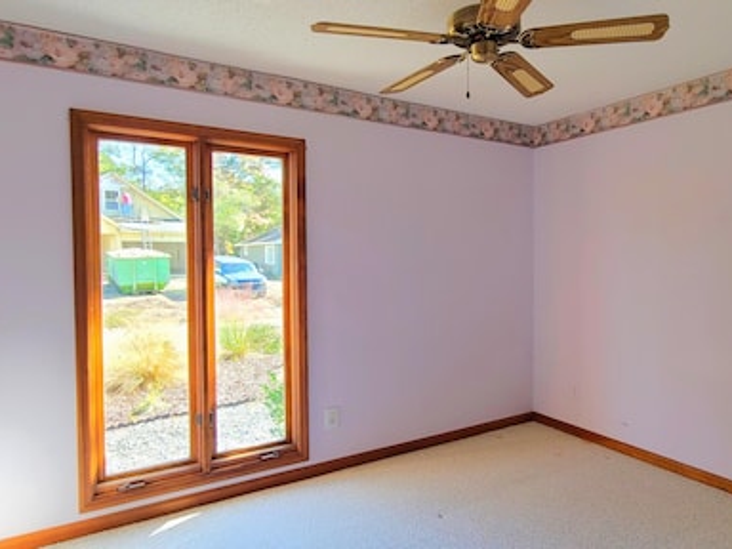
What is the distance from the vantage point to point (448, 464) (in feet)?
10.8

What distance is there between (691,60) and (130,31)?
272cm

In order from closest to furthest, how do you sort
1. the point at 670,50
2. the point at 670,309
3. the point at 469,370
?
the point at 670,50 < the point at 670,309 < the point at 469,370

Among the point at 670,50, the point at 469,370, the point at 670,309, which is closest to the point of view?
the point at 670,50

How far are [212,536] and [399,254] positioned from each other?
1880 millimetres

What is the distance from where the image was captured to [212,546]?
2.50 meters

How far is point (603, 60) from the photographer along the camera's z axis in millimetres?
2588

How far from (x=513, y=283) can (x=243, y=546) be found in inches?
101

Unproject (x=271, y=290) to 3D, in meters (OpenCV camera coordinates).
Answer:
(-0.54, 0.10, 3.16)

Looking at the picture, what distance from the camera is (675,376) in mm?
3039

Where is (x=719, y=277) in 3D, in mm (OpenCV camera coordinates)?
(2027, 17, 2800)

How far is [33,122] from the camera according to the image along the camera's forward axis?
8.26ft

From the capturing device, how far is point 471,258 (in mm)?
3764

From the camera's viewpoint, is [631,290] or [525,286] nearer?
[631,290]

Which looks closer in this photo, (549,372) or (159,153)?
(159,153)

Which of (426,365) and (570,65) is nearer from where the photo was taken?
(570,65)

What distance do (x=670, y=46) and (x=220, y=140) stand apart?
2320mm

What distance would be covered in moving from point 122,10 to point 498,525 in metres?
2.85

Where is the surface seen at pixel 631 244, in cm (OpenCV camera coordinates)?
(176, -20, 329)

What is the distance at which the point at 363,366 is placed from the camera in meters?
3.35

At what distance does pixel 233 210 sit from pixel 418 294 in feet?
4.26

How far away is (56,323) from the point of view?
2576mm

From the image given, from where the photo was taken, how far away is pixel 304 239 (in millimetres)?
3129
